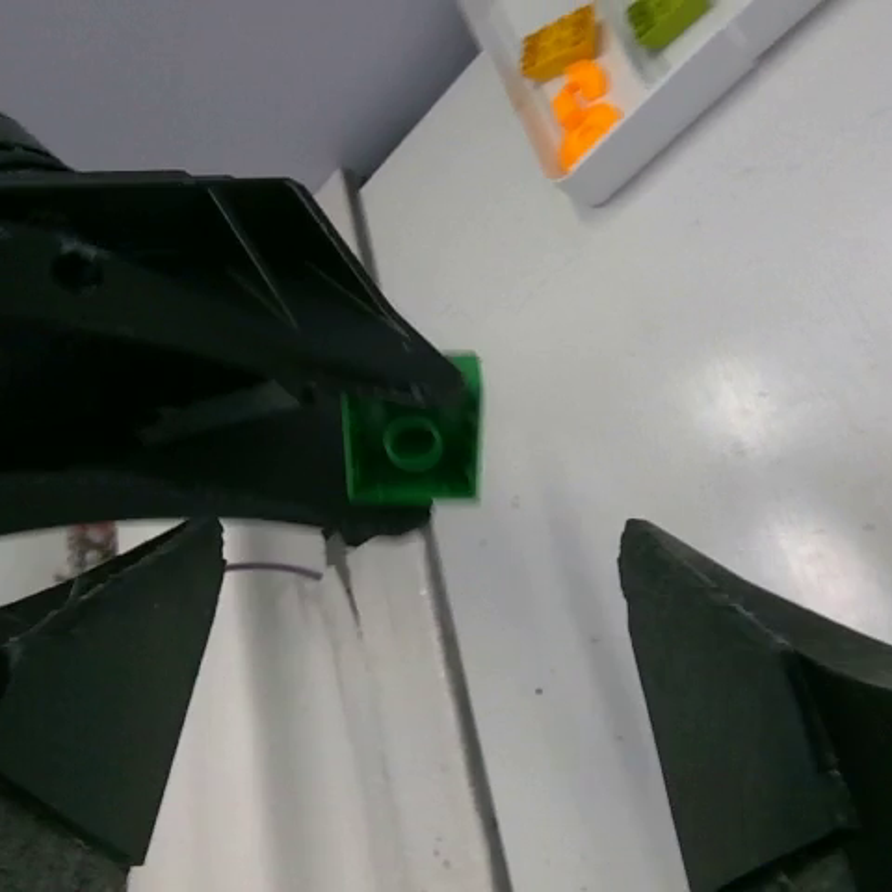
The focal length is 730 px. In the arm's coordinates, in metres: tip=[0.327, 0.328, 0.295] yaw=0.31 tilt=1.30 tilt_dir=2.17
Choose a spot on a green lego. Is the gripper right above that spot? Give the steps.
Green lego: at (407, 454)
Spot straight below the gripper: (876, 606)
Offset right in the image ≈ -0.009 m
Offset up in the image ≈ 0.020 m
Image right, in the arm's axes = (cos(yaw), sin(yaw)) = (cos(0.31), sin(0.31)) = (0.952, 0.305)
Image up, in the arm's axes = (-sin(yaw), cos(yaw)) = (-0.305, 0.952)
Move = offset right × image right + offset up × image up = -0.009 × (0.952, 0.305) + 0.020 × (-0.305, 0.952) = (-0.015, 0.016) m
Goal = tip + move = (0.327, 0.328) + (-0.015, 0.016) = (0.312, 0.344) m
Distance to move = √((-0.015)² + 0.016²) = 0.022 m
Lined up (within 0.02 m)? 0.022 ≥ 0.02, so no
